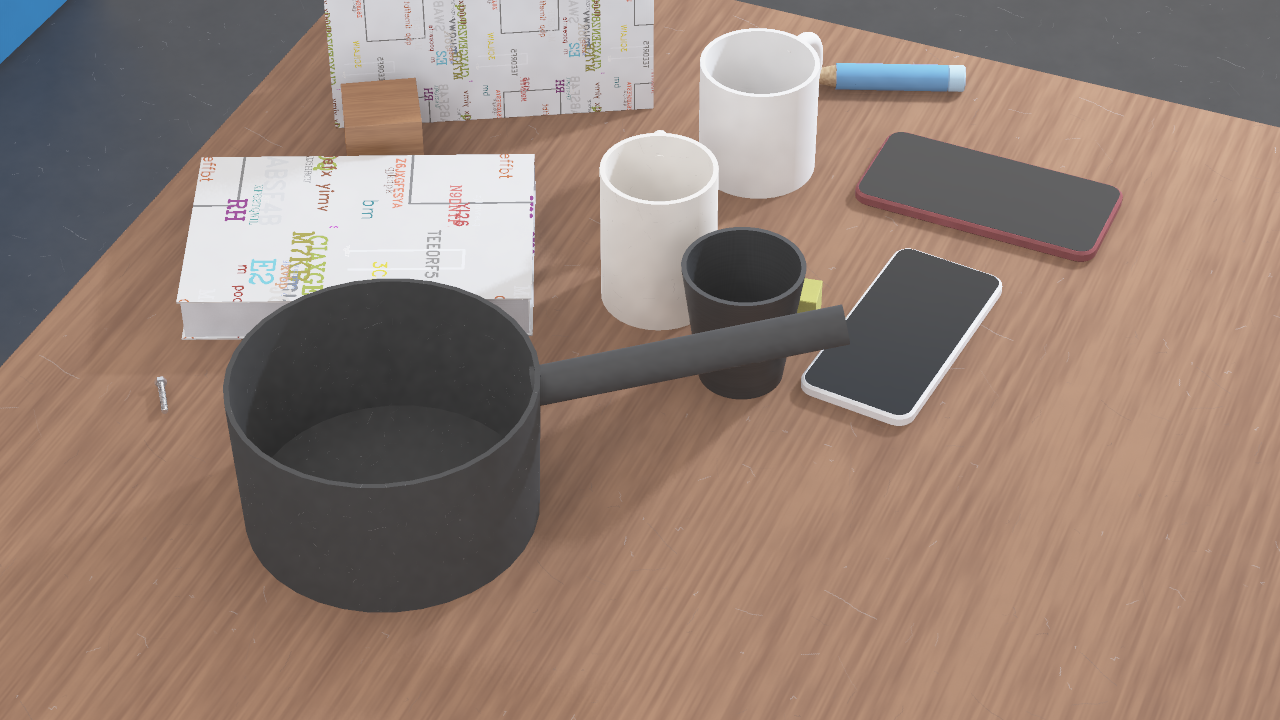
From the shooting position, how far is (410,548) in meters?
1.415

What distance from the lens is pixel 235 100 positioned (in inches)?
121.33

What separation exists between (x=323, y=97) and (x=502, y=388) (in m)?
0.367

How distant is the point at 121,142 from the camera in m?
3.021

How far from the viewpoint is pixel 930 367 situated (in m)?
1.584

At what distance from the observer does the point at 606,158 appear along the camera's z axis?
5.227 feet

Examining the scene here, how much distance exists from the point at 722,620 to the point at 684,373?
134 millimetres

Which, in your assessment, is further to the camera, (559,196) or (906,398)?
(559,196)

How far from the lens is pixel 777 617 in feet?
4.737

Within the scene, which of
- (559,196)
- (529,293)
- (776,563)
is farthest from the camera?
(559,196)

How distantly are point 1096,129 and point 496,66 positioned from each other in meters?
0.397

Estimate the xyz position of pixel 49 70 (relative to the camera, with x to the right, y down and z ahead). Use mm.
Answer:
(-685, -336, 3127)

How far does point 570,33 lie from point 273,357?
0.361 m

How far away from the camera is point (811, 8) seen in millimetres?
3224

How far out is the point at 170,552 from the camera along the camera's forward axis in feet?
4.858

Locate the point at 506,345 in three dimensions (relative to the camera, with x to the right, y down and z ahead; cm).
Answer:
(-7.4, -0.8, 149.6)

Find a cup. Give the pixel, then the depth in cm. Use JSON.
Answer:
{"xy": [742, 279], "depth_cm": 158.5}

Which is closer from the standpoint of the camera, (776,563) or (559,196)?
(776,563)
